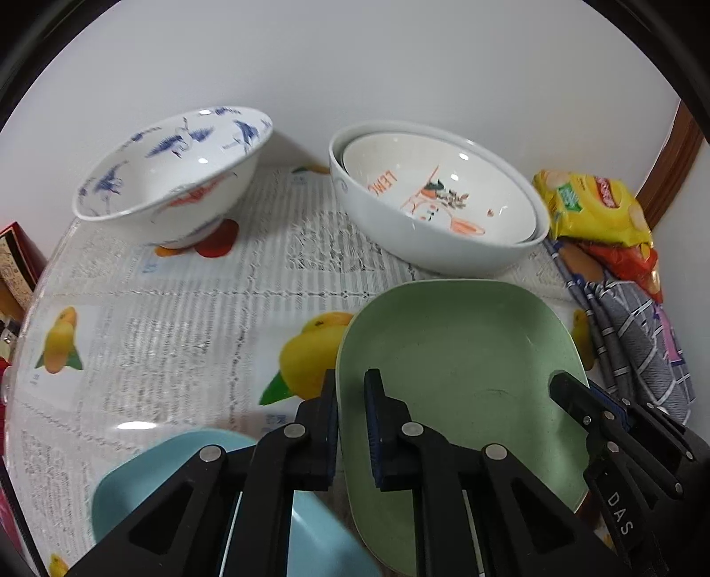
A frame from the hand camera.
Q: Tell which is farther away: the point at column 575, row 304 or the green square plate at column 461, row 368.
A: That's the point at column 575, row 304.
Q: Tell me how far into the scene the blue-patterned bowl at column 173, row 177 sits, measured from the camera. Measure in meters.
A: Approximately 0.218 meters.
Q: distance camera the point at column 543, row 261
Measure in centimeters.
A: Its depth is about 25.2 centimeters.
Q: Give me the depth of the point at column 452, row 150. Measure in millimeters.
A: The camera is 249 millimeters from the point at column 452, row 150.
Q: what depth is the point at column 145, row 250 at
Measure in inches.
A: Estimated at 7.7 inches.
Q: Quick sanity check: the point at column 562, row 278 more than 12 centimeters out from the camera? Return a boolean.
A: True
